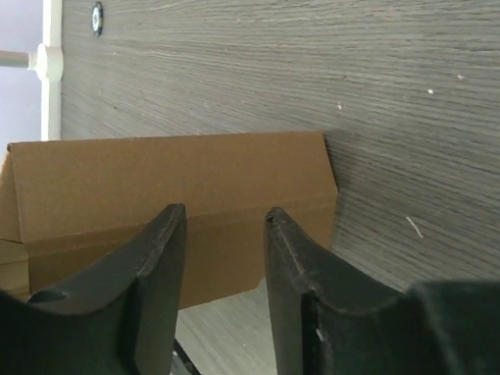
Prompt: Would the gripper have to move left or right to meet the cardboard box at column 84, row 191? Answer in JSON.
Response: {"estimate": "left"}

